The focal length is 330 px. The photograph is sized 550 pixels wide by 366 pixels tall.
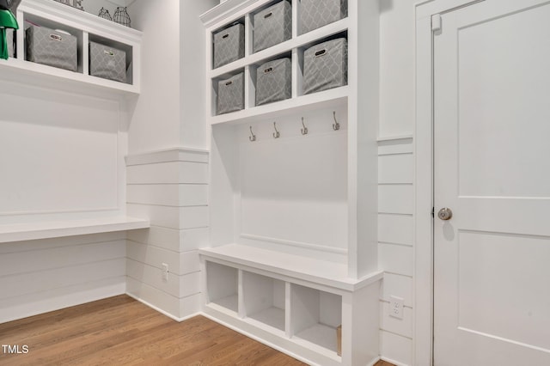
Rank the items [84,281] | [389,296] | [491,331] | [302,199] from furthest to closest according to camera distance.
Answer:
[84,281] > [302,199] > [389,296] > [491,331]

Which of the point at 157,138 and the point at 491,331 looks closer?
the point at 491,331

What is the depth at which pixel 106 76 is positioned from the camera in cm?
280

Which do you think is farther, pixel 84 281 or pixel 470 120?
pixel 84 281

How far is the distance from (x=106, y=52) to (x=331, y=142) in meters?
2.04

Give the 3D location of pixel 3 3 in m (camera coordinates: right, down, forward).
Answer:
(-0.91, -0.60, 1.12)

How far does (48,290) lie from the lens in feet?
8.93

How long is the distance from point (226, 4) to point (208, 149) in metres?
1.10

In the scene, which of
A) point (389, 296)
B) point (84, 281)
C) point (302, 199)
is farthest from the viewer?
point (84, 281)

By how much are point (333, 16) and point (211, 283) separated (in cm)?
212

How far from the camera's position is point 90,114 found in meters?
2.95

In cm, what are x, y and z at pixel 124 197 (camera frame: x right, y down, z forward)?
(-142, 13, 314)

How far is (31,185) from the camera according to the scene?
8.66ft

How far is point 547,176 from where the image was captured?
4.92ft

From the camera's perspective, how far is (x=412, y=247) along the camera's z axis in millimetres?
1883

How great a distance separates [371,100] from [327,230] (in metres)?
0.89

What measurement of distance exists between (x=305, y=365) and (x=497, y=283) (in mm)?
1116

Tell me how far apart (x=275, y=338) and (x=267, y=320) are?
0.73ft

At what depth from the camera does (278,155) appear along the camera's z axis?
256cm

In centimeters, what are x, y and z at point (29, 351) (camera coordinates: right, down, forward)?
(-153, 105, 207)

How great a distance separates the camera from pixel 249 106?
2.43 meters

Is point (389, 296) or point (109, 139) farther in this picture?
point (109, 139)

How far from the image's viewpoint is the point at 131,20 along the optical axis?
3117 millimetres
